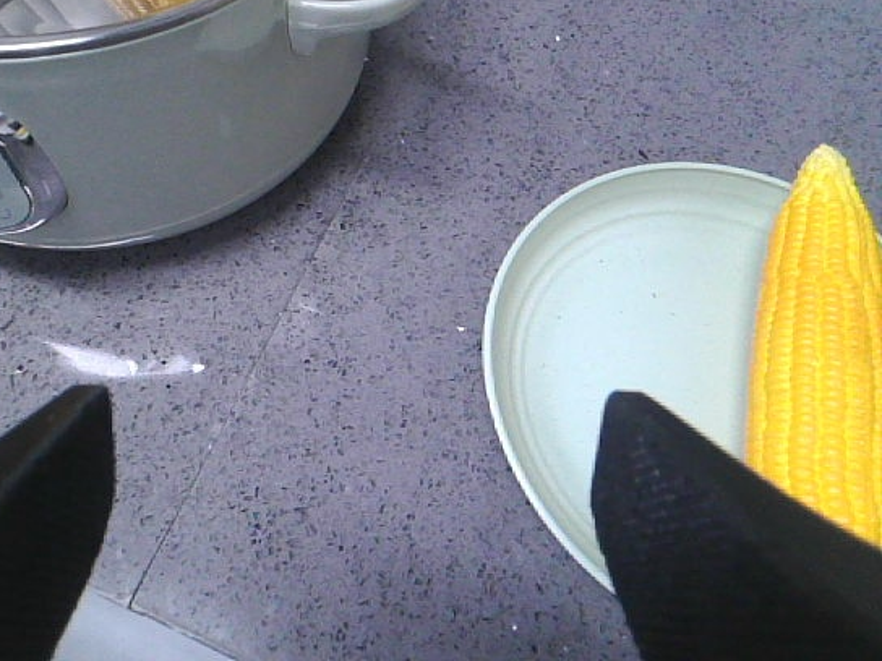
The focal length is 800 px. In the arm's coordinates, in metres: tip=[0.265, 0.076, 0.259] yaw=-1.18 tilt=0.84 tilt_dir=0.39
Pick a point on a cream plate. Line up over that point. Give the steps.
Cream plate: pixel (628, 287)
Where the gripper would land: (348, 572)
Offset right in the image ≈ 0.120 m
Offset up in the image ≈ 0.119 m
Image right, in the arm's axes = (cos(yaw), sin(yaw)) = (cos(-1.18), sin(-1.18)) = (0.381, -0.925)
Image up, in the arm's axes = (-sin(yaw), cos(yaw)) = (0.925, 0.381)
Move = offset right × image right + offset up × image up = 0.120 × (0.381, -0.925) + 0.119 × (0.925, 0.381) = (0.156, -0.066) m
Goal = tip + move = (0.265, 0.076) + (0.156, -0.066) = (0.421, 0.010) m
Length of the move = √(0.156² + (-0.066)²) = 0.169 m
Lined up before moving (within 0.02 m)? 0.169 ≥ 0.02, so no
